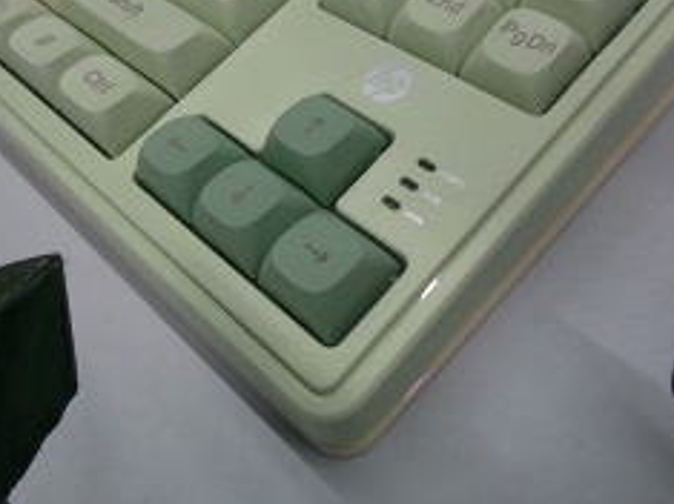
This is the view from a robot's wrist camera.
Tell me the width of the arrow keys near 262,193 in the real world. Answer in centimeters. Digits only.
1.7
